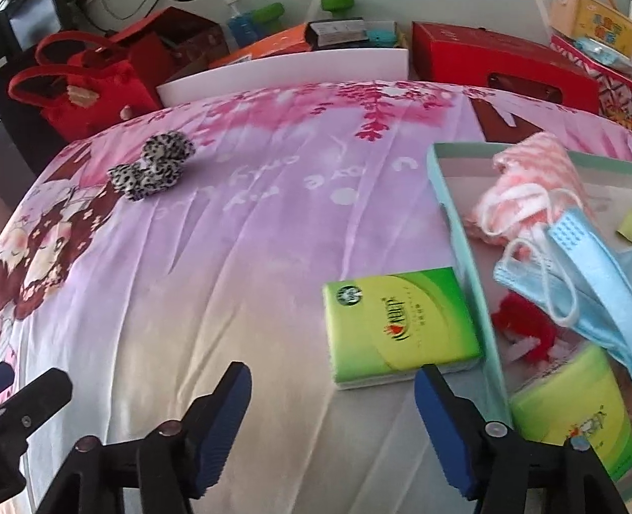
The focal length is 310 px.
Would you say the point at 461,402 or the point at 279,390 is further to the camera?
the point at 279,390

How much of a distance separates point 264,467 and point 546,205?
0.178 metres

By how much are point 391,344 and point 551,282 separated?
0.069 meters

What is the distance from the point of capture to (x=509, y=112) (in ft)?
0.899

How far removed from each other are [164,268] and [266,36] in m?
0.621

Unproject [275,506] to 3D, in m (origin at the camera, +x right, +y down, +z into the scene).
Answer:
(-0.019, 0.105, 0.100)

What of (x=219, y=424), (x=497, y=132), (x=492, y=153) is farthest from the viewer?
(x=497, y=132)

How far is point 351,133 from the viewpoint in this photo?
0.877 ft

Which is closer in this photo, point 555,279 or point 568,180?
point 555,279

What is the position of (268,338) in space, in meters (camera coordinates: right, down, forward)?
(-0.025, 0.041, 0.153)

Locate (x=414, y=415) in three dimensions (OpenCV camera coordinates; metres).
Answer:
(0.043, 0.069, 0.118)

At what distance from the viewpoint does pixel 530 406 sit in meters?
0.082

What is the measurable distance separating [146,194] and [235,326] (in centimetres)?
17.4

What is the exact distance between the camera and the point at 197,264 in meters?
0.193

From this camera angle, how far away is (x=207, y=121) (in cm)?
34.0

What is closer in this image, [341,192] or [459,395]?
[459,395]

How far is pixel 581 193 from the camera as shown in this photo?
0.135 metres

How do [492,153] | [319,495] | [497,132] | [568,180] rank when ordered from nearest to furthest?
[319,495], [568,180], [492,153], [497,132]

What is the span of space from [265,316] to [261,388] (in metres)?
0.039

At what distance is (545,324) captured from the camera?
0.111m

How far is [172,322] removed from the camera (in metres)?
0.167

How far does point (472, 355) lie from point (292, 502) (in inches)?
3.90

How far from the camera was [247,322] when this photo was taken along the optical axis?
160 millimetres
